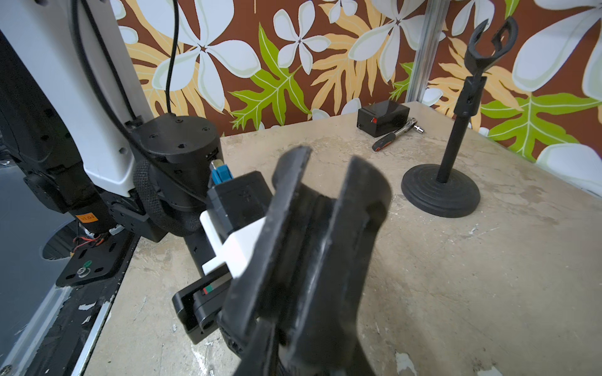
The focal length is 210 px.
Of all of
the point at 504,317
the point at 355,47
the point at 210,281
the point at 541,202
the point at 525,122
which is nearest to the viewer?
the point at 210,281

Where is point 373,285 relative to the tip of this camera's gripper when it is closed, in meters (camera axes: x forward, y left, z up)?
(0.159, -0.088, -0.060)

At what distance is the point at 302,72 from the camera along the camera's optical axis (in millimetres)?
577

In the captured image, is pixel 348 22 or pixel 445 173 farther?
pixel 348 22

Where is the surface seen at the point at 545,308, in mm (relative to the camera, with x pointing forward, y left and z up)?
(223, -260, -119)

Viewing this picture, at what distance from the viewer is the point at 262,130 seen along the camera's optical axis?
58.4 centimetres

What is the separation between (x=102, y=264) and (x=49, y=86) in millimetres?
237

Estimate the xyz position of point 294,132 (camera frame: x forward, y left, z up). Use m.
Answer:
(0.562, 0.015, 0.138)

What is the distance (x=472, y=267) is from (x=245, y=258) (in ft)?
0.97

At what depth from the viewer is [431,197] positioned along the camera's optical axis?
0.33 m

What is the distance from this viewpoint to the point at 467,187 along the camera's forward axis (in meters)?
0.34

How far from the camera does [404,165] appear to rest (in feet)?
1.38

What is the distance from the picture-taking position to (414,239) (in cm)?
29.6

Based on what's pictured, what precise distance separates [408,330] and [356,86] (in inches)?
23.59

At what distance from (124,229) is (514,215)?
23.66 inches

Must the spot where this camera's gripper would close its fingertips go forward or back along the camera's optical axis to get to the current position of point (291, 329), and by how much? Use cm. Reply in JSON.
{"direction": "back", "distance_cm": 3.7}

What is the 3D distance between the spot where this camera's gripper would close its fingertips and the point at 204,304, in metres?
0.09

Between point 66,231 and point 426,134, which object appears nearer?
point 66,231

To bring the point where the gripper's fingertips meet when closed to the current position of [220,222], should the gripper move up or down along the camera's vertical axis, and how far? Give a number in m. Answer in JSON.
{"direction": "up", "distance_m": 0.034}

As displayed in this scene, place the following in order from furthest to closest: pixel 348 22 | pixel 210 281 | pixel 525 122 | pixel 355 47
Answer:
pixel 355 47 → pixel 348 22 → pixel 525 122 → pixel 210 281

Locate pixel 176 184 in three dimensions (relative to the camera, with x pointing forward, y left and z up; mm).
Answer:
(168, 99, 3)

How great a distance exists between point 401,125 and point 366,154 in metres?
0.14

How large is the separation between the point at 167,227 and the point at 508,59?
66.8cm

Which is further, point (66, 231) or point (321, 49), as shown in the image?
point (321, 49)

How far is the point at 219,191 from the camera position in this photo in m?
0.11

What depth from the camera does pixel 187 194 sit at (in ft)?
0.58

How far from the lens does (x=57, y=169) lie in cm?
24.0
